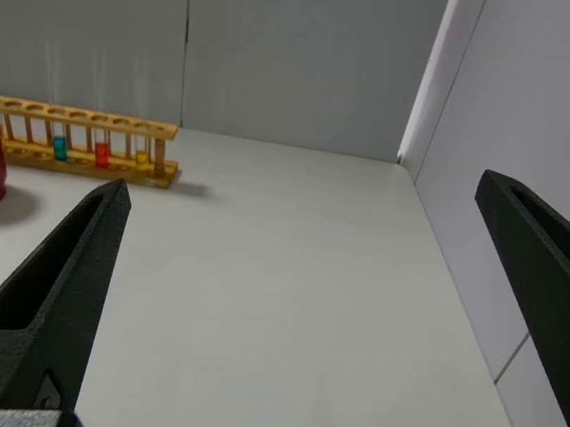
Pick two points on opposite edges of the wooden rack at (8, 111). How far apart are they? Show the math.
True size ≈ 9.3 cm
Edge pixels: (15, 164), (26, 100)
Size in the image = √((26 − 15)² + (164 − 100)²) = 65 px
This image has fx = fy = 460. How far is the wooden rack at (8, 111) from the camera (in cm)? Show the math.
Depth = focal length × true size ÷ size in the image = 460 × 9.3 ÷ 65 = 65.8 cm
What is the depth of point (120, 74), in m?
0.799
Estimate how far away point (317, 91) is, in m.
0.792
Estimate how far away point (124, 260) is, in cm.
52.2
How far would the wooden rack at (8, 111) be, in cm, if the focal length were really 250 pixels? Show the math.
Depth = focal length × true size ÷ size in the image = 250 × 9.3 ÷ 65 = 35.8 cm
